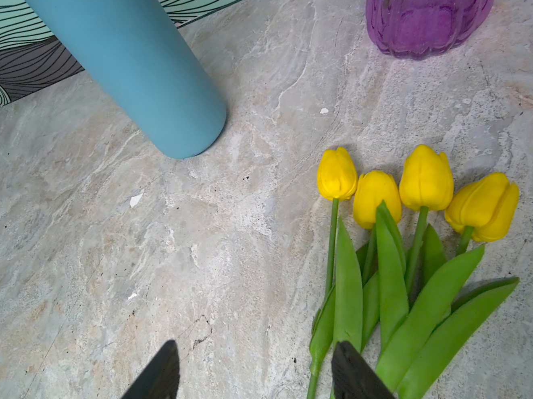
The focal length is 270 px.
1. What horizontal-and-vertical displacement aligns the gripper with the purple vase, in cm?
Go 14.7 centimeters right and 12.7 centimeters up.
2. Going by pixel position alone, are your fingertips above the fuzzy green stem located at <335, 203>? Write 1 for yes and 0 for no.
0.
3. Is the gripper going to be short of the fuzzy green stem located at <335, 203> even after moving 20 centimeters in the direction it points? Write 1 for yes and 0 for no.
0
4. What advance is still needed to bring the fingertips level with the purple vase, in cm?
About 21.5 centimeters.
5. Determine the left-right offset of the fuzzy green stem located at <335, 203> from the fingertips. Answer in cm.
Best guess: 6.9 centimeters right.
